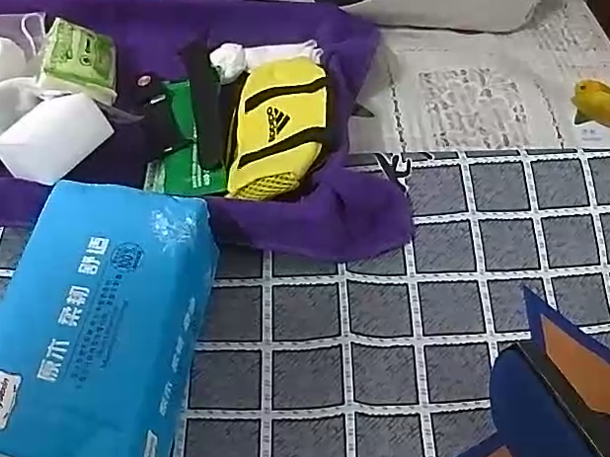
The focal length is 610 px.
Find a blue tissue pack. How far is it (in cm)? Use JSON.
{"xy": [94, 346], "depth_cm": 25.4}
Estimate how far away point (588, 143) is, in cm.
39.2
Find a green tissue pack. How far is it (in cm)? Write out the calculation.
Pixel: (79, 57)
Edges: (46, 47), (115, 73)
Size in pixels = √((115 − 46)² + (73 − 47)²) = 74 px
Actual size ≈ 5.3 cm
Distance = focal length × actual size ÷ size in pixels = 610 × 5.3 ÷ 74 = 43.7 cm
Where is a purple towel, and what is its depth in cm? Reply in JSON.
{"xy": [350, 223], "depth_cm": 33.8}
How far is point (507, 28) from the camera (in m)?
0.49
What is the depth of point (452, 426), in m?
0.27
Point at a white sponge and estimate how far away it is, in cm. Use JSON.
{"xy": [51, 136], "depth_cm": 32.8}
